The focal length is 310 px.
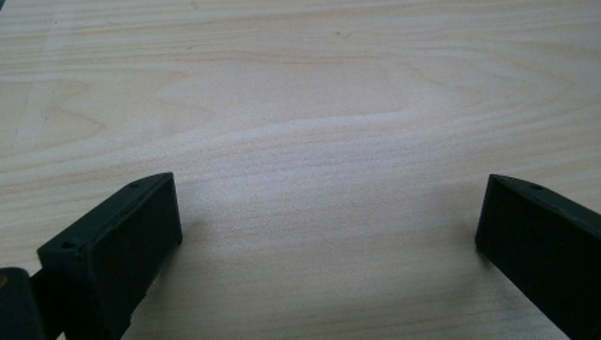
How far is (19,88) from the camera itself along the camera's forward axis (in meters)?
0.12

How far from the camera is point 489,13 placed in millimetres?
143

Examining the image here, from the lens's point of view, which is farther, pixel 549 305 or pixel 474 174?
pixel 474 174

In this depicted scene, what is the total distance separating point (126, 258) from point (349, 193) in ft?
0.22

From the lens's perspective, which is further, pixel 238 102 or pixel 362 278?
pixel 238 102

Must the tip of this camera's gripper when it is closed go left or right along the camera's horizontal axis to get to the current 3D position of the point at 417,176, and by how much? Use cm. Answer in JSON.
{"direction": "right", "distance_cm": 3.1}

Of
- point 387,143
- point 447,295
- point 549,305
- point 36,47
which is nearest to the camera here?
point 549,305

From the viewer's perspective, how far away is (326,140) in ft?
0.37

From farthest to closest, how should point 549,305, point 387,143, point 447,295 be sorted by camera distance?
1. point 387,143
2. point 447,295
3. point 549,305

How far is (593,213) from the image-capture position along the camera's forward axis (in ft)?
0.21

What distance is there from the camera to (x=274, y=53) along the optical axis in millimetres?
131

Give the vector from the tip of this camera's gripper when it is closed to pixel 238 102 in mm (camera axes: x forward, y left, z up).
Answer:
(6, 33, 34)

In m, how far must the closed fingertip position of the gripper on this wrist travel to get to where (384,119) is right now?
0.04

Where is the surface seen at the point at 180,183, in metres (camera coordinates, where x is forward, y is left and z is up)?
(0.105, 0.041, -0.004)

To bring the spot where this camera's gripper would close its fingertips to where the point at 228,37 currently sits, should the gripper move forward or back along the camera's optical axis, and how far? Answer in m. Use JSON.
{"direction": "forward", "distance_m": 0.021}

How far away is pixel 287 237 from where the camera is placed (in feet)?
0.32

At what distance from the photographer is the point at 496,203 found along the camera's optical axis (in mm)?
78

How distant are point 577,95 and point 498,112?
3.5cm

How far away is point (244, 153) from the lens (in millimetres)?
110

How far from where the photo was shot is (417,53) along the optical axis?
5.17 inches

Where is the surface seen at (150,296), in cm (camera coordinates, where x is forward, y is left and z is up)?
(8.9, 4.4, -3.7)

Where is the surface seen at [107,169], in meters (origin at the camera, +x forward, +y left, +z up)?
(0.107, 0.068, 0.000)

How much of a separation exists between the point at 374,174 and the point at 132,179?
8.3 cm

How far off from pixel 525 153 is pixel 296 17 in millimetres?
109

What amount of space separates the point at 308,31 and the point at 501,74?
0.273 feet
